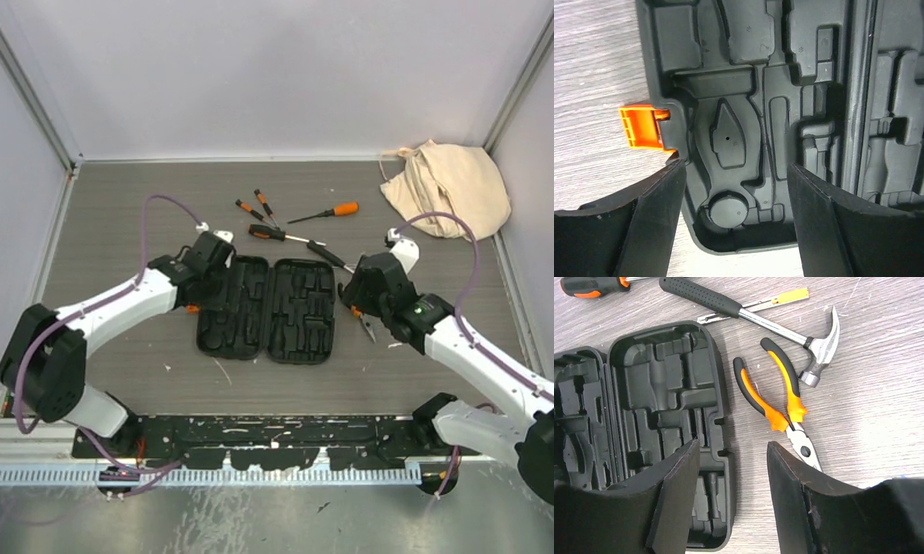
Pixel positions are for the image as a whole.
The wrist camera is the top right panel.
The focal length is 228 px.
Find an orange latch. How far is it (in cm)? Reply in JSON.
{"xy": [641, 126], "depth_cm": 19.1}
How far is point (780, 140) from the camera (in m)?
0.188
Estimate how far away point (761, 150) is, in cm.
19.7
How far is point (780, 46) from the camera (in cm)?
16.6
